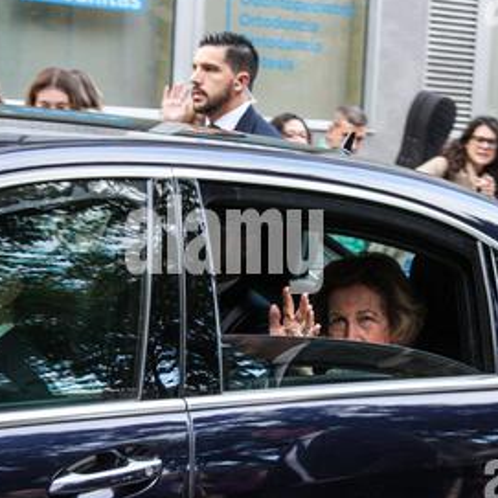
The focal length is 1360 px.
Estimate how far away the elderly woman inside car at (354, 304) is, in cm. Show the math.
Edge pixels: (270, 306), (422, 318)
Physical size ≈ 37.9 cm
Size in pixels = √((422 − 270)² + (318 − 306)²) = 152 px
Distance from the camera = focal length × physical size / size in pixels = 1360 × 37.9 / 152 = 339.1 cm
